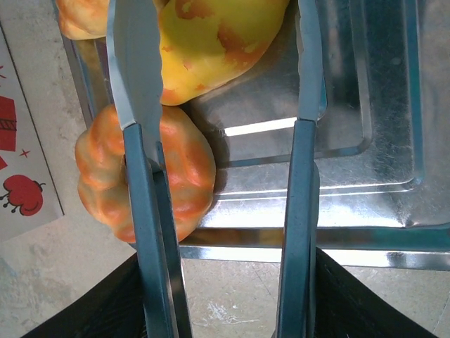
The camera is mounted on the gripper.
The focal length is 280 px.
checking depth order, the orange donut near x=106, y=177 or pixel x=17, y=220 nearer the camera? The orange donut near x=106, y=177.
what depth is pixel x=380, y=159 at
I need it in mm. 151 millimeters.
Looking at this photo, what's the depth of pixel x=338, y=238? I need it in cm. 16.7 centimeters.
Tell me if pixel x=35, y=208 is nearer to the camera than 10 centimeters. No.
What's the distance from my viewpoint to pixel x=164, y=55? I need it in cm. 14.4 centimeters.
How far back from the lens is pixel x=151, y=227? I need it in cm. 8.1 centimeters.
